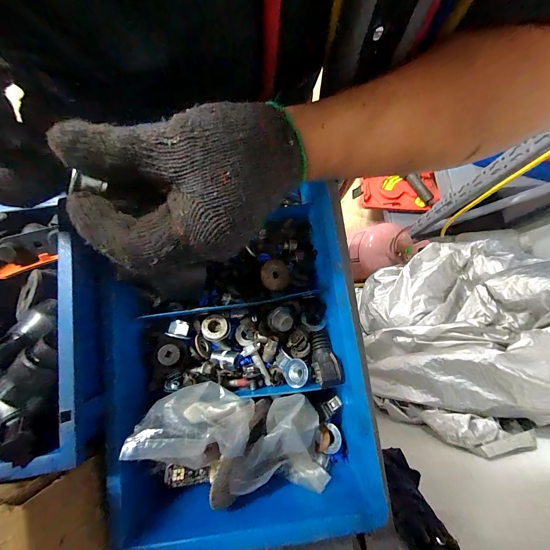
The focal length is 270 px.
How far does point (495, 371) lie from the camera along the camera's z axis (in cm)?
60.8

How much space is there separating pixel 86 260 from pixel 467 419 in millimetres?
831

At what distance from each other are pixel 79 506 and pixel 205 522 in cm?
9.5

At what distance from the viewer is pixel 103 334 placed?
0.215 m

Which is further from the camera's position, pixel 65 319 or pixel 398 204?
pixel 398 204

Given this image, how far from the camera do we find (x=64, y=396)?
7.21 inches

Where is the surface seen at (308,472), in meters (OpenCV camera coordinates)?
(0.029, 0.169, 0.233)

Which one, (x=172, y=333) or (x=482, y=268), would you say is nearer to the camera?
(x=172, y=333)

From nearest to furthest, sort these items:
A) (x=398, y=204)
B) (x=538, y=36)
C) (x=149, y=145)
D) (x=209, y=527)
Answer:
(x=149, y=145)
(x=538, y=36)
(x=209, y=527)
(x=398, y=204)

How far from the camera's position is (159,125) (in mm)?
144

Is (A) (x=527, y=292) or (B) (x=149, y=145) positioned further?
(A) (x=527, y=292)

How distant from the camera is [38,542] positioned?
0.153m

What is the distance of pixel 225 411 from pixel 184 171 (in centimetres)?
18.0

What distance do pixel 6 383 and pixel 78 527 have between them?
108 mm

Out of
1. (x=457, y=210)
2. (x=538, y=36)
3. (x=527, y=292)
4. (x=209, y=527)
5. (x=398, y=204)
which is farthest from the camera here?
(x=398, y=204)

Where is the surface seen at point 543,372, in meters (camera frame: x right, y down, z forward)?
(0.570, 0.207, 0.576)

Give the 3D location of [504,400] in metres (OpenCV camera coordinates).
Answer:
(0.518, 0.283, 0.611)

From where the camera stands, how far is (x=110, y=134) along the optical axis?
0.449 ft

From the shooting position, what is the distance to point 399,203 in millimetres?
1261

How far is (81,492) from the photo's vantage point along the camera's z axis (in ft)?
0.626

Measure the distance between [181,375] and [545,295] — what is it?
2.854ft

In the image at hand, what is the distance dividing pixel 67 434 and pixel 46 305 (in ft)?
0.359

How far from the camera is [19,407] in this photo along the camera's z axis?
18.6 cm
